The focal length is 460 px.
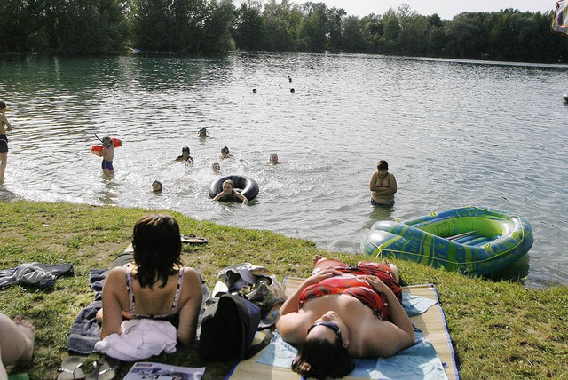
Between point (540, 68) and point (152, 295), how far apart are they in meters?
72.3

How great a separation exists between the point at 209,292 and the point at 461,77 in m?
47.1

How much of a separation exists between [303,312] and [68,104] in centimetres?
2248

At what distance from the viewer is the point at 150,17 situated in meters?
64.9

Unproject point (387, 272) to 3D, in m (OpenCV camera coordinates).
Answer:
(1.10, 0.87, 4.93)

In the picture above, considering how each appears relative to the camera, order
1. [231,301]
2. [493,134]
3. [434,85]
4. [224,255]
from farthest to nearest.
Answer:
1. [434,85]
2. [493,134]
3. [224,255]
4. [231,301]

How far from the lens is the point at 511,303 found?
16.3 ft

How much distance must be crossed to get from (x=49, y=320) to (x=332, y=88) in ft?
108

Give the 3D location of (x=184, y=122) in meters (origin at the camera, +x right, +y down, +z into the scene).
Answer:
(-4.40, -2.99, 20.42)

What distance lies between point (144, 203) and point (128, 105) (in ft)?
49.1

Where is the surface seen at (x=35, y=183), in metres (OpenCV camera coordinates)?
(-6.21, -0.17, 11.57)

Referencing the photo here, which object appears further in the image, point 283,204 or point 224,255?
point 283,204

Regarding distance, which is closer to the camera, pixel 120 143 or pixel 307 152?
pixel 120 143

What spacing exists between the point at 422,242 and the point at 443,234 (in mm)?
1395

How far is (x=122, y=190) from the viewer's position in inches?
456

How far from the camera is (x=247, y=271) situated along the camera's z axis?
4.97 meters

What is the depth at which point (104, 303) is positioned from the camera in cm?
379

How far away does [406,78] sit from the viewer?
147 ft

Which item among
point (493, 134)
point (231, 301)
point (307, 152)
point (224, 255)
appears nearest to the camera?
point (231, 301)

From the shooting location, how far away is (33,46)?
54031mm

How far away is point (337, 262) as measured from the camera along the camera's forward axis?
516 cm

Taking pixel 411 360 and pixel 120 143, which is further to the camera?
pixel 120 143

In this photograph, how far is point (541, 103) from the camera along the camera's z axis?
30234 millimetres
